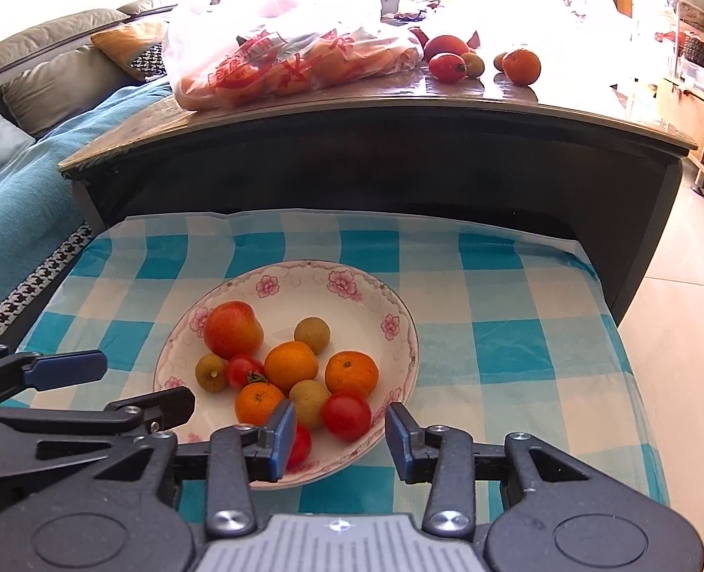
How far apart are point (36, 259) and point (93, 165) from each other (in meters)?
0.143

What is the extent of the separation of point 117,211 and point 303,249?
0.775ft

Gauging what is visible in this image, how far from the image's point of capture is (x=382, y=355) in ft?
0.817

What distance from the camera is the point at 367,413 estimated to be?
20.3 cm

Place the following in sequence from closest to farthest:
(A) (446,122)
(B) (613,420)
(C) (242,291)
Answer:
(B) (613,420), (A) (446,122), (C) (242,291)

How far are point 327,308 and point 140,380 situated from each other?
16.8 centimetres

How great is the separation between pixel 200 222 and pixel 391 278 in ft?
0.678

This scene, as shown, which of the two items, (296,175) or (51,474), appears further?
(296,175)

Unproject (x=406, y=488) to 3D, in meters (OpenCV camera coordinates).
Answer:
(0.033, 0.116, 0.192)

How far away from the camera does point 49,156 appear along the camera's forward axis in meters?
0.377

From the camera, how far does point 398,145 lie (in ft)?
0.952

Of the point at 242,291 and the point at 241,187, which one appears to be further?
the point at 241,187

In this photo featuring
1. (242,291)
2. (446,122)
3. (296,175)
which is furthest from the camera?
(296,175)

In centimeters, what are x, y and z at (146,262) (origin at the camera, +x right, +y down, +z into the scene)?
(-22.8, -3.1, 37.2)

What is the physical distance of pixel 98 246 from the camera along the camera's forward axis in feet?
1.255

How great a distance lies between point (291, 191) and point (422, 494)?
0.894 ft

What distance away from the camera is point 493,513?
16.7 centimetres

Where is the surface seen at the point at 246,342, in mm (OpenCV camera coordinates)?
(-72, 38, 247)

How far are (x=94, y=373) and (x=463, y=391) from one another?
227mm

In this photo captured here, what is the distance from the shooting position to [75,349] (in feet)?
0.957

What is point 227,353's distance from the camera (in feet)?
0.806

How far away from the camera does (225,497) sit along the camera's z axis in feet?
0.193

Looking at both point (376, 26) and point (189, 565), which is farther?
point (376, 26)
